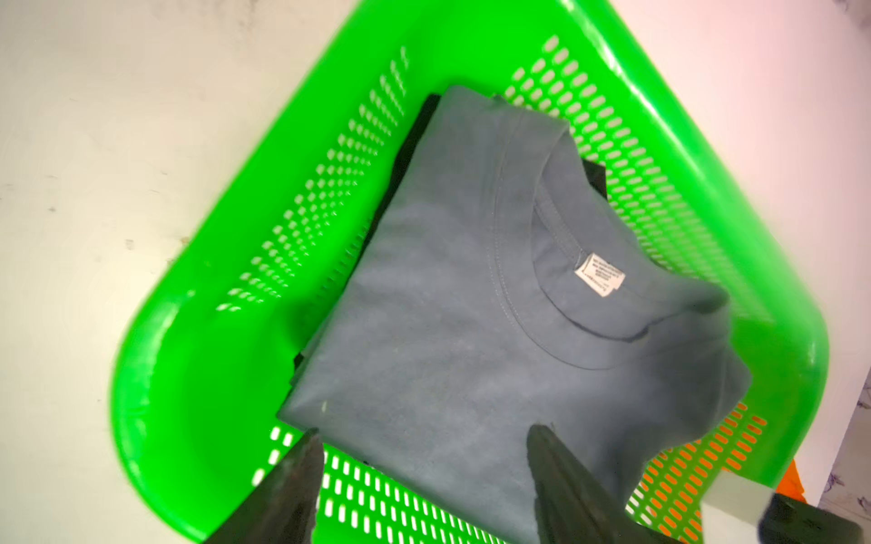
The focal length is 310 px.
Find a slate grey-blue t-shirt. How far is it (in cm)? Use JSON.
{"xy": [509, 318], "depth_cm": 18.7}
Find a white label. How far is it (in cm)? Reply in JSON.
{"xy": [603, 276], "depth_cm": 19.3}
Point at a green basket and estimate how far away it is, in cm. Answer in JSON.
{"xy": [240, 303], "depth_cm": 13.3}
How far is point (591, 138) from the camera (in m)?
0.176
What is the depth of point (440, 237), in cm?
17.3
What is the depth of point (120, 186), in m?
0.173
